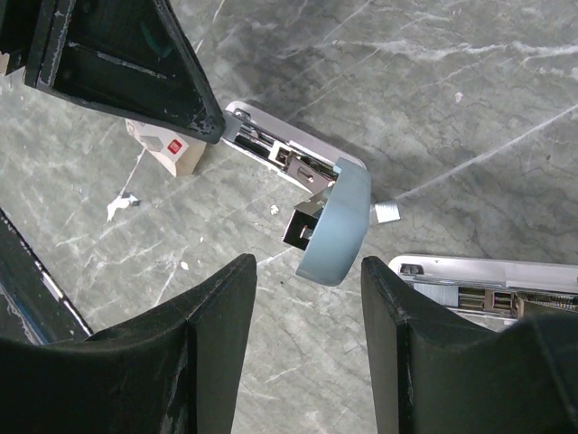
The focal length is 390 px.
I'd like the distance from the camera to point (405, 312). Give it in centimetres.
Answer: 8.5 centimetres
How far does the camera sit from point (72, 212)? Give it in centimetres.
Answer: 37.0 centimetres
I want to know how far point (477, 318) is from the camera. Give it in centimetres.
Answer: 20.4 centimetres
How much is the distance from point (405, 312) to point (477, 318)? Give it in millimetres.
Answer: 145 millimetres
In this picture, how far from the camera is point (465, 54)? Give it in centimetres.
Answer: 19.4 centimetres
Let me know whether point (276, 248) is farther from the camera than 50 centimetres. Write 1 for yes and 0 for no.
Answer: 0
